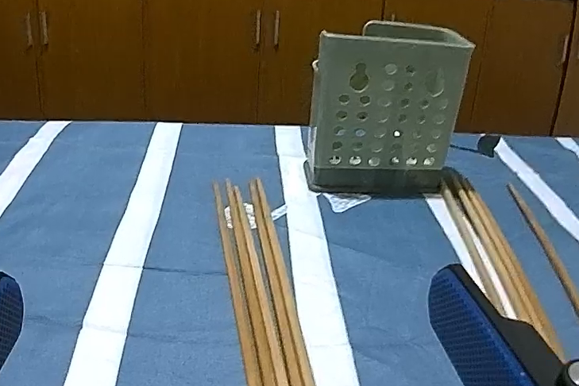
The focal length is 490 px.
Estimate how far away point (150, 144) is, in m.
0.522
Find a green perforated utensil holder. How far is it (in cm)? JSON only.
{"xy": [388, 87], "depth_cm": 40.1}
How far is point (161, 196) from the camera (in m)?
0.427
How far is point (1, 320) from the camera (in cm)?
10.2
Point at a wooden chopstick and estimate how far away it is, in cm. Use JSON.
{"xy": [229, 252], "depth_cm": 35.6}
